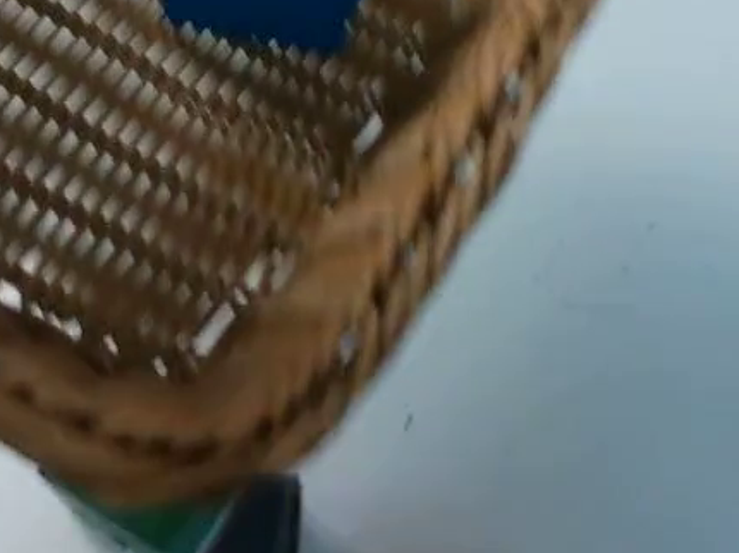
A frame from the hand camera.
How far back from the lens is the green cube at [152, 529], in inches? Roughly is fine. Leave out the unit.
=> 13
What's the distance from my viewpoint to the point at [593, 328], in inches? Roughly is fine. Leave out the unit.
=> 16
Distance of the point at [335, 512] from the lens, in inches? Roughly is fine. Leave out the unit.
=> 15
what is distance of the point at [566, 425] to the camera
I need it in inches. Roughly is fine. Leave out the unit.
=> 16
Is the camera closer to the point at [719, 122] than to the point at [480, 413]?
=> no
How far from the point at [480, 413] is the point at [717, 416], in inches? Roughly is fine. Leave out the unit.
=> 4
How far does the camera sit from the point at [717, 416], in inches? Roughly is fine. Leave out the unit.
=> 16
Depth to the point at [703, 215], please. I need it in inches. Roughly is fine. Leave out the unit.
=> 17
